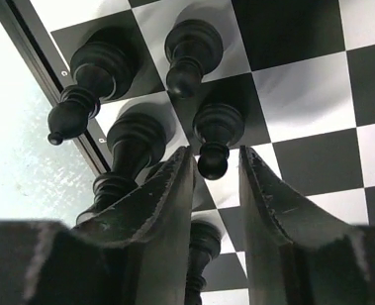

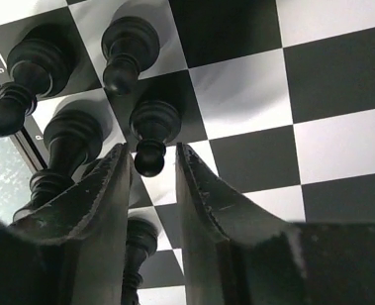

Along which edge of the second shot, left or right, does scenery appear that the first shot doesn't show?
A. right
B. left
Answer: A.
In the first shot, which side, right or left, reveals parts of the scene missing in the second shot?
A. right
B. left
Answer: B.
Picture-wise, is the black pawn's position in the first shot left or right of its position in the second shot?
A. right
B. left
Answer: A.
